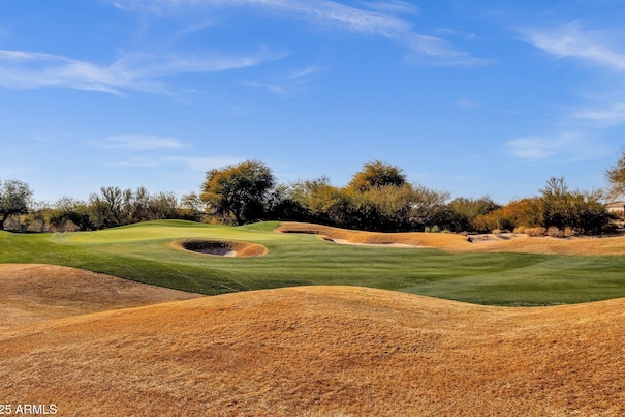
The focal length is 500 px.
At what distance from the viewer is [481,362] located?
6271 mm

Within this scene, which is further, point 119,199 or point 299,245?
point 119,199

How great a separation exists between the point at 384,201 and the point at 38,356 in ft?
135

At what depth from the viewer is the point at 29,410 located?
230 inches

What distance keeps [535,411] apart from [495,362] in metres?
1.13

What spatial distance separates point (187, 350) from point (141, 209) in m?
49.9

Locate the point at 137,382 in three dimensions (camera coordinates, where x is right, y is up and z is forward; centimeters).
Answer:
(-219, -217, 625)

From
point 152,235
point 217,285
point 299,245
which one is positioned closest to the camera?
point 217,285

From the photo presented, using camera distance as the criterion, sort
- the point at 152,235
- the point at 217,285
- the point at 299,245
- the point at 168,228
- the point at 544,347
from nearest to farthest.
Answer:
the point at 544,347, the point at 217,285, the point at 299,245, the point at 152,235, the point at 168,228

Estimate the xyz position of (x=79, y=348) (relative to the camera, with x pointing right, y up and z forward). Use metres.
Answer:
(-3.59, -2.14, 7.67)

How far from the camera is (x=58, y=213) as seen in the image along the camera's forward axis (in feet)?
169

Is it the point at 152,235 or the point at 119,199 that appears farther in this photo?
the point at 119,199

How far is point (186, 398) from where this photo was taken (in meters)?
5.76

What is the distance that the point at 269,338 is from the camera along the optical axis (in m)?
7.38

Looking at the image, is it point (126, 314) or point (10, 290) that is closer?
point (126, 314)

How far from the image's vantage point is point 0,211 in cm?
5413

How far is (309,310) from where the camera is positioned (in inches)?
336

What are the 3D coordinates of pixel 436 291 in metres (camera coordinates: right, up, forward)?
(3.54, -2.36, 14.26)

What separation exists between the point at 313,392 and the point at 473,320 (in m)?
3.91

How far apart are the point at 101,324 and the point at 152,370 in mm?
3053

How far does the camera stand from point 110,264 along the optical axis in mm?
17288

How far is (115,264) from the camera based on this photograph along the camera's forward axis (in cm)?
1730

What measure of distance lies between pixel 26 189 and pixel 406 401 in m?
60.1
